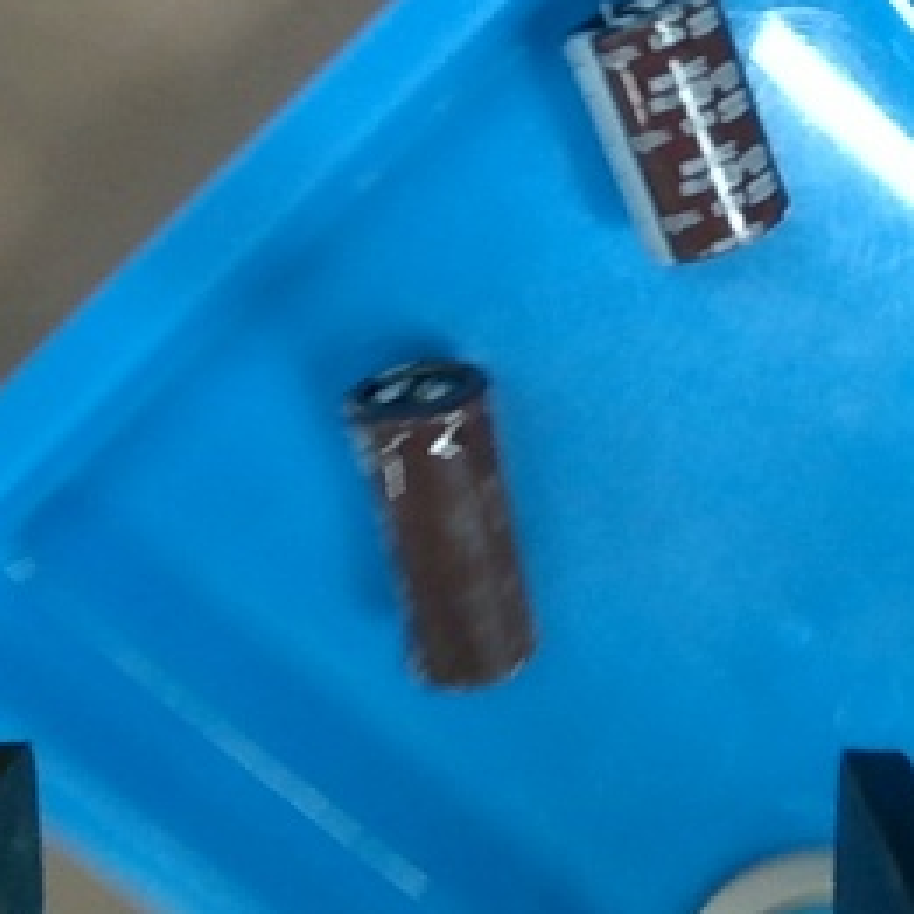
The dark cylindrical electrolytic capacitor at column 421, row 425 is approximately 2.5 cm in width.
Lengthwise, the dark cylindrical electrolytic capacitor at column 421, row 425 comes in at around 6.5 cm.
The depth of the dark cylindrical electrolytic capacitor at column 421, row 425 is 25.6 cm.
